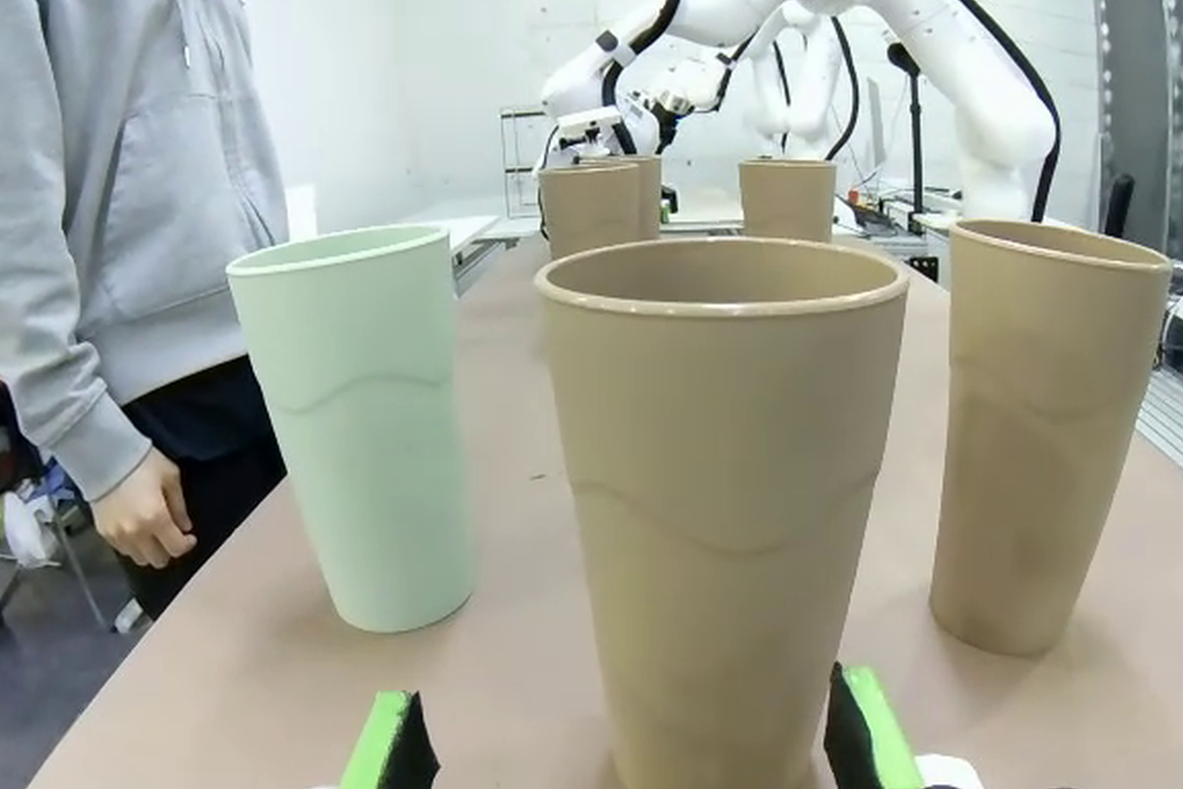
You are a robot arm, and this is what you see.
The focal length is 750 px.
1. So to get the mint-green cup near (346, 315) to the brown cup near (726, 455), are we moving it closer to the camera or farther from the camera?
[A] farther [B] closer
B
2. Based on the image, is the mint-green cup near (346, 315) less than 0.1 meters across?
[A] No [B] Yes
B
3. Which is it in the photo: is the mint-green cup near (346, 315) to the left or to the right of the brown cup near (726, 455)?
[A] left [B] right
A
